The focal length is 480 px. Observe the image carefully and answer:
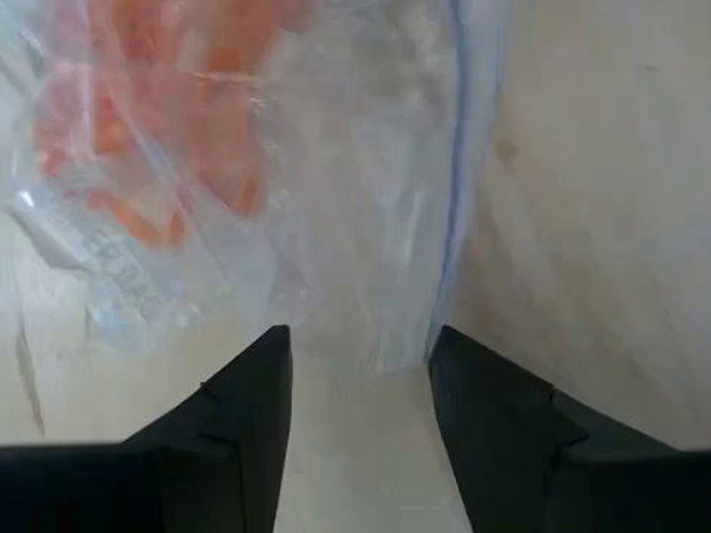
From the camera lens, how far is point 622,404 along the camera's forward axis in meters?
0.11

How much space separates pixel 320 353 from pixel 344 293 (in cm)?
1.8

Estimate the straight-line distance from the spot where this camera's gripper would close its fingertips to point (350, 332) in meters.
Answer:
0.02

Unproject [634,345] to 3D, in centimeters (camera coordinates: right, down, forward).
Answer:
(6.0, 1.7, 10.8)

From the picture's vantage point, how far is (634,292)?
0.11m

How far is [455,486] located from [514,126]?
0.291ft

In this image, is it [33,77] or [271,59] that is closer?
[271,59]

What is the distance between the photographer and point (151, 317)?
152 millimetres

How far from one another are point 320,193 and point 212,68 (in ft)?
0.19

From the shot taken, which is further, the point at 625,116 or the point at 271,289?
the point at 271,289

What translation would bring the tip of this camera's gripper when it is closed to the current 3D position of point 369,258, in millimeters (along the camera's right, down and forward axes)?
(-1, -20, 20)

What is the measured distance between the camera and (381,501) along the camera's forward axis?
0.403ft

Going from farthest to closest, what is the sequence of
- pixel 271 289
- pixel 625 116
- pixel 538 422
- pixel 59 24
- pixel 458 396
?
pixel 59 24 → pixel 271 289 → pixel 625 116 → pixel 458 396 → pixel 538 422

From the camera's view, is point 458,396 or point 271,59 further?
point 271,59

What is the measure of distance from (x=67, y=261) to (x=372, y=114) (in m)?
0.12

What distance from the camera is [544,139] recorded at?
118 millimetres

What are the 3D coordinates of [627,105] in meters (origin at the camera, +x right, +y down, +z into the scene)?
(0.062, -0.037, 0.113)

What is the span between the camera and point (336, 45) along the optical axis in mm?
139

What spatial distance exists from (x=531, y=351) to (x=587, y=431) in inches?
2.02

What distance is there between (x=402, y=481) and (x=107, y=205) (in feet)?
0.43

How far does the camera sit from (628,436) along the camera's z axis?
6.4cm

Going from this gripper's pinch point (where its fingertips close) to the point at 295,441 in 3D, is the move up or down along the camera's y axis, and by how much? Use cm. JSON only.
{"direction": "down", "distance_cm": 3.1}

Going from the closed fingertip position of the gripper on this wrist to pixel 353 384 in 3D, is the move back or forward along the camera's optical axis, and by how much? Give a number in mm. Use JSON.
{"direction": "forward", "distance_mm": 18}

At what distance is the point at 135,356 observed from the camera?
15.3 centimetres

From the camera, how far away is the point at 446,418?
98 mm

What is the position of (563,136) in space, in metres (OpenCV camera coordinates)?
(0.049, -0.031, 0.117)

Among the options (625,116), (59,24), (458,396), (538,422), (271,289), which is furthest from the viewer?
(59,24)
